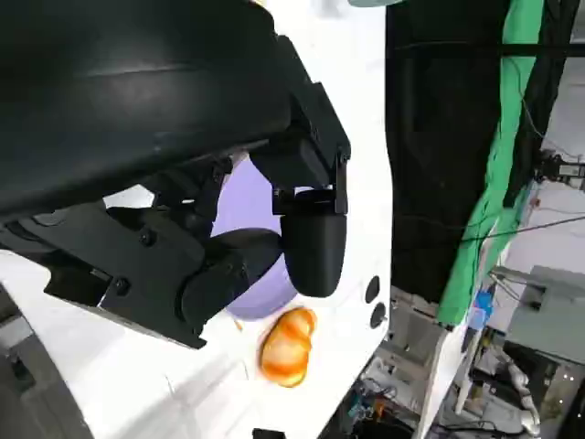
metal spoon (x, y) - Metal spoon not visible.
can see the plate - Y.
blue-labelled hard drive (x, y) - Not in view.
